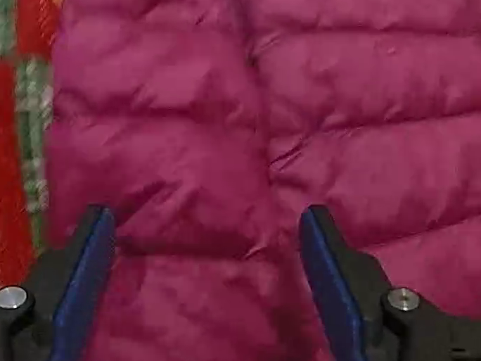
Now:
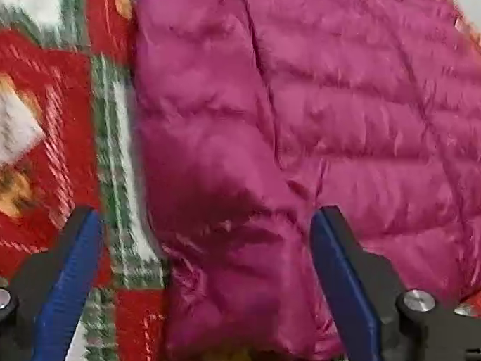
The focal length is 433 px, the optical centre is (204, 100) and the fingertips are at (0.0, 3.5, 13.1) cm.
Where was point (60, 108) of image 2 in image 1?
out of view
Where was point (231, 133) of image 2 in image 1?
[161, 128]
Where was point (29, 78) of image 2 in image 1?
out of view
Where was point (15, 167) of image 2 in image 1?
out of view
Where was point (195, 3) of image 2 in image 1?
out of view
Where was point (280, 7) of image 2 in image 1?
out of view
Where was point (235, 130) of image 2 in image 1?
[169, 123]
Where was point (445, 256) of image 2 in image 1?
out of view
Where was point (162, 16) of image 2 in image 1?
out of view
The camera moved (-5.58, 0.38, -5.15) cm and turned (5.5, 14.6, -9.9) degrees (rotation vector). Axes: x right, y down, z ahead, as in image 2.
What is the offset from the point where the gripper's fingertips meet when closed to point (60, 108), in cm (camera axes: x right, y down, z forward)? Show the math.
Same point in image 1: out of view, so can't triangulate
Depth: about 16.4 cm
Right of the camera: about -5.7 cm
Down from the camera: about 0.3 cm
Offset = (right, down, depth) - fingertips = (-5.7, 0.3, 16.4) - (0.0, 3.5, 13.1) = (-5.7, -3.2, 3.3) cm
Between the fingers? no
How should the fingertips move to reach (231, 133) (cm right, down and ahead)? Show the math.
Same point in image 1: (161, 128)
Lens distortion: small
Without the rotation = (161, 128) rotated by (-5.5, -14.6, 9.9) degrees = (35, 155)
Shift in x = 35 - 231 = -196 px
Pixels from centre = 35 - 204 = -169 px
Depth = (focal length * move right - pixels from centre * move ahead) / shift = (433 * (-5.58) - (-169) * (-5.15)) / (-196) = (-2416.14 - 870.35) / (-196) = -3286.49 / (-196) = 16.8 cm
Right of the camera = (x - centre x) * depth / focal length = (231 - 204) * 16.8 / 433 = 1.0 cm
Down from the camera = (y - centre y) * depth / focal length = (133 - 100) * 16.8 / 433 = 1.3 cm
Offset = (right, down, depth) - fingertips = (1.0, 1.3, 16.8) - (0.0, 3.5, 13.1) = (1.0, -2.2, 3.7) cm
Between the fingers? no
